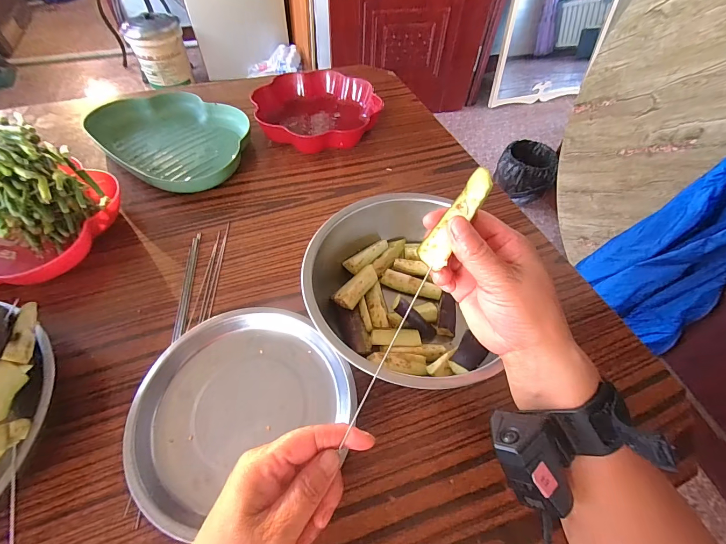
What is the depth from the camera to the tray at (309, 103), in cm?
58.0
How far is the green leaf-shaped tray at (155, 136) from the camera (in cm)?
53.2
